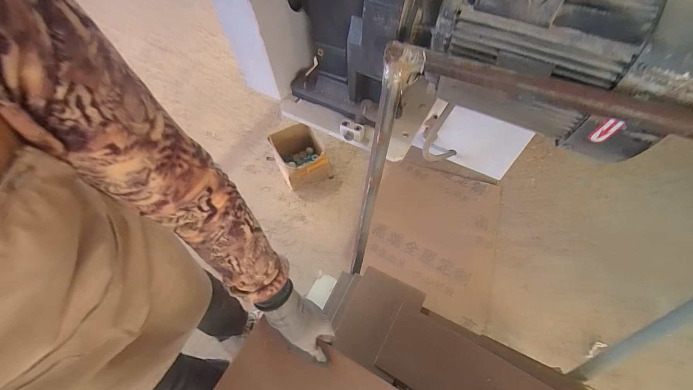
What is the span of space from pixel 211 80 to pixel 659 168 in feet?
7.60

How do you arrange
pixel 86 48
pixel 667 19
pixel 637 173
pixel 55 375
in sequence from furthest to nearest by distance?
pixel 637 173
pixel 55 375
pixel 667 19
pixel 86 48

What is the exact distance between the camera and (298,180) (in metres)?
1.36

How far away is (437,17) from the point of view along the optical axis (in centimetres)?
49.1

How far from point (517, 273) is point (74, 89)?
125.3 centimetres

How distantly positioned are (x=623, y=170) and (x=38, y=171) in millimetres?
1721

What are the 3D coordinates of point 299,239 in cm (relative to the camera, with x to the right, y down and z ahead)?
(-19.4, 18.3, 122.4)

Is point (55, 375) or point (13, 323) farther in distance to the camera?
point (55, 375)

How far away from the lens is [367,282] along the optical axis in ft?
2.36

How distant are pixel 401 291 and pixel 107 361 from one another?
1.810 feet

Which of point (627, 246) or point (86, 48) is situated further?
point (627, 246)

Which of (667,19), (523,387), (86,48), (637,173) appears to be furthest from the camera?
(637,173)

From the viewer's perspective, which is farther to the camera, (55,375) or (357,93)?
(357,93)

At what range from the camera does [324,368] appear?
18.02 inches

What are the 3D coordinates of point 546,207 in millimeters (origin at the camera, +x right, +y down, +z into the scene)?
(816, 51, 1218)

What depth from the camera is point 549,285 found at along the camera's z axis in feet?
3.48

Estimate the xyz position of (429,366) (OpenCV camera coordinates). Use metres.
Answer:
(0.169, 0.348, 0.607)

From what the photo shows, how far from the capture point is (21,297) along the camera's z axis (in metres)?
0.21

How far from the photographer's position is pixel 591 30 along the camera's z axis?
40.0 centimetres

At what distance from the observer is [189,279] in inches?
23.26

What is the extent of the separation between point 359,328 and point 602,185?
1.21 meters

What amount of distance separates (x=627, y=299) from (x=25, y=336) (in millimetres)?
1453

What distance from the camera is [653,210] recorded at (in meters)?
1.20
